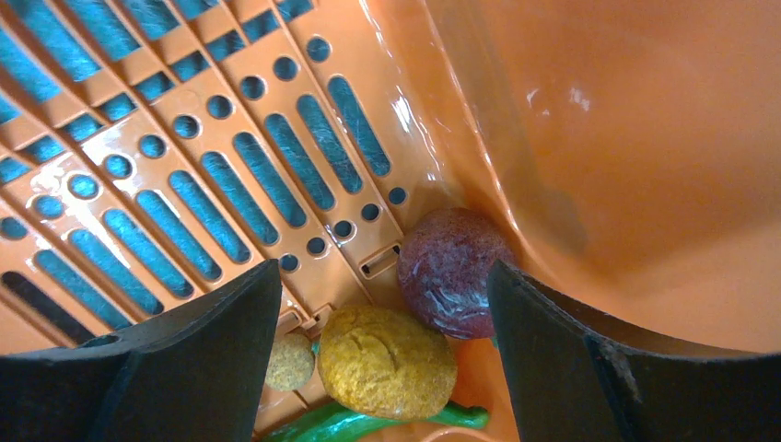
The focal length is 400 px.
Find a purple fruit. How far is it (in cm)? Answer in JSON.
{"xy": [454, 246], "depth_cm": 16.9}
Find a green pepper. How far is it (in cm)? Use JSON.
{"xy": [332, 423], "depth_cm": 20.7}
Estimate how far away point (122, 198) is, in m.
0.165
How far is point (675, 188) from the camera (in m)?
0.088
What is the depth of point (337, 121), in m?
0.180
